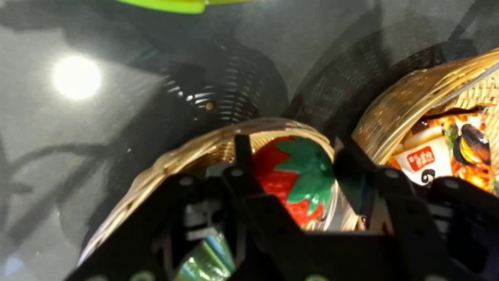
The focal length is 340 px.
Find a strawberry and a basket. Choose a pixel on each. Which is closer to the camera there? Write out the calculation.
Strawberry: pixel (292, 165), depth: about 15.3 cm
Basket: pixel (208, 150), depth: about 17.9 cm
Depths: 15.3 < 17.9
Answer: strawberry
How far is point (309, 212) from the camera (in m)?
0.152
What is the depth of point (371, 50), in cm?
26.6
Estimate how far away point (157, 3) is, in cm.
10.3
